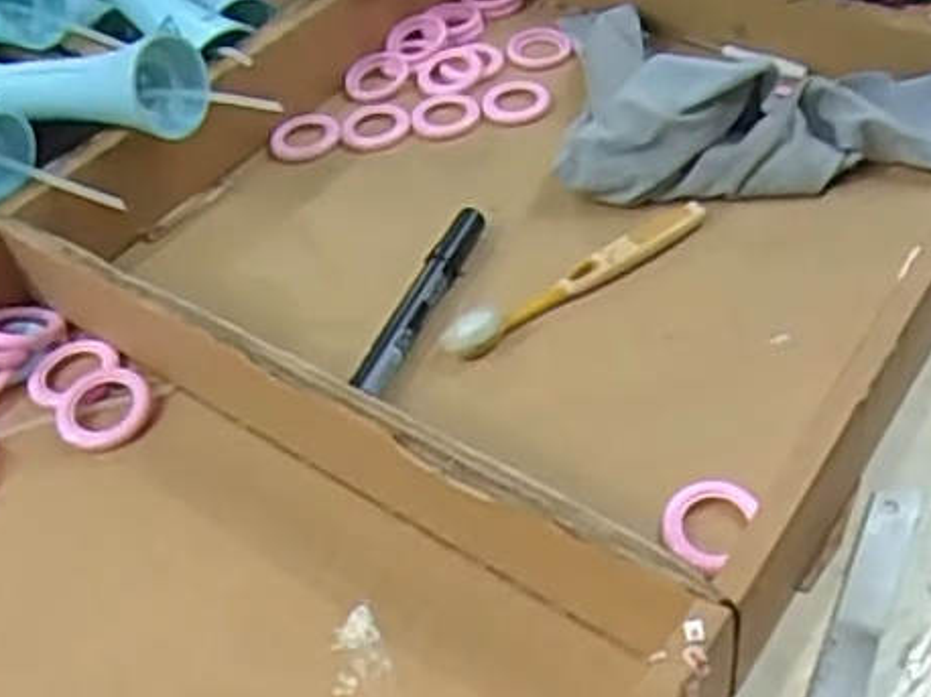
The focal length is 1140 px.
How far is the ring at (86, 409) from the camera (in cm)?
47.1
